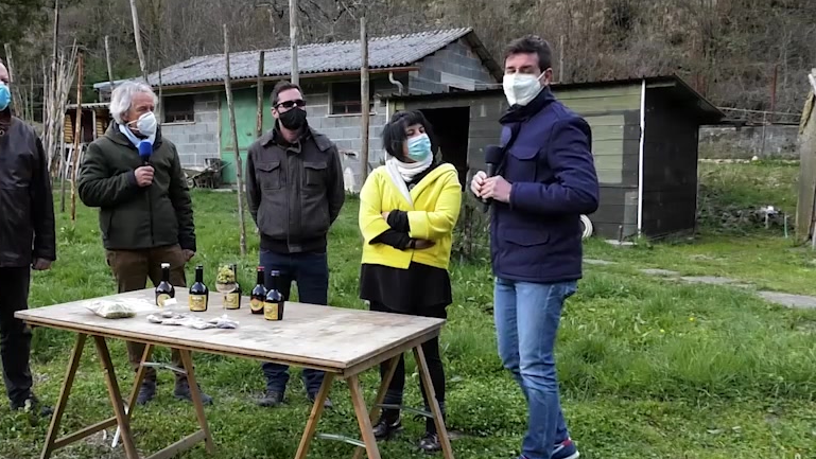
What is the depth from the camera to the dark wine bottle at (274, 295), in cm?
288.1
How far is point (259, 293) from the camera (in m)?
3.01
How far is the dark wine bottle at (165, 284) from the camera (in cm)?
328.1
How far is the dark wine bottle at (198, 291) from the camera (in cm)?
307.0
